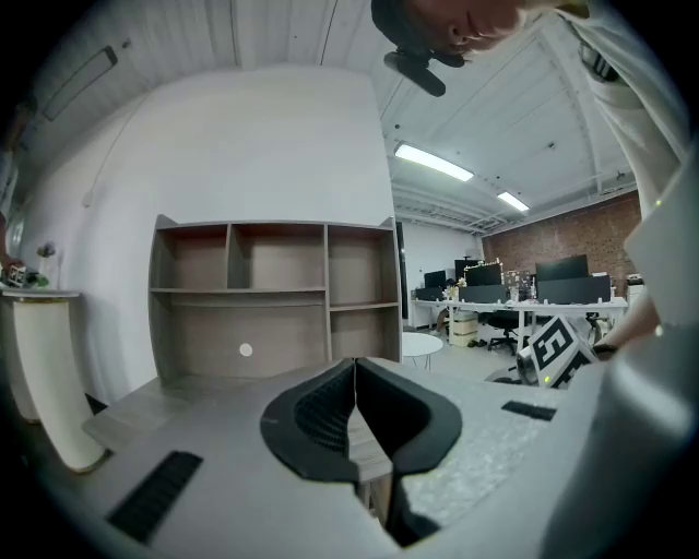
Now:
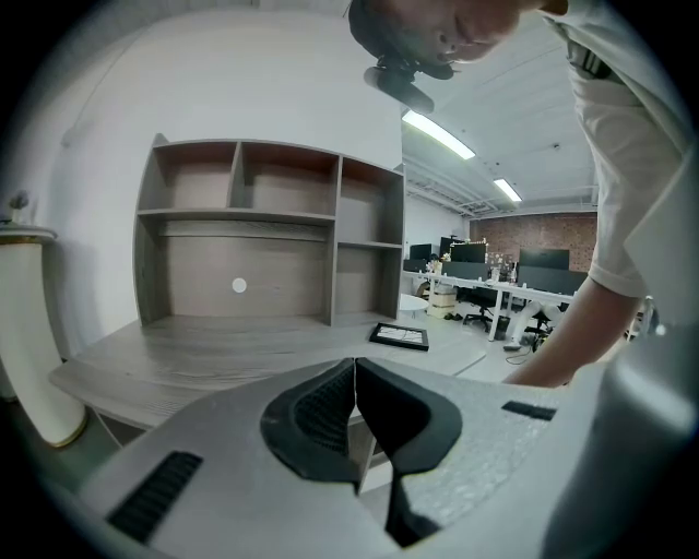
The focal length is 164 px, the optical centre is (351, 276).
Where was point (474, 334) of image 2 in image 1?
[500, 360]
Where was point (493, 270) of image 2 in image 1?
[511, 290]
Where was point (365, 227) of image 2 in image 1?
[361, 285]
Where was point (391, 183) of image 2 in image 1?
[382, 237]
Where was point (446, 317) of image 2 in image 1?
[469, 344]
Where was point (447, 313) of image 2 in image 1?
[470, 341]
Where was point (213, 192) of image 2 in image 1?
[215, 267]
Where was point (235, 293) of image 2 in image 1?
[243, 356]
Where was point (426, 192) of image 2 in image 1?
[433, 218]
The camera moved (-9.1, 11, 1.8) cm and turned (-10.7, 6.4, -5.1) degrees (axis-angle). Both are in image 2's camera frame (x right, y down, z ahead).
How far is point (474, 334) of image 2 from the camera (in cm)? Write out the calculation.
In image 1: (500, 360)
Lens distortion: too large to triangulate
Estimated depth ~ 203.3 cm
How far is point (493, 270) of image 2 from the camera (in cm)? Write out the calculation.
In image 1: (511, 290)
Lens distortion: too large to triangulate
Estimated depth ~ 188.6 cm
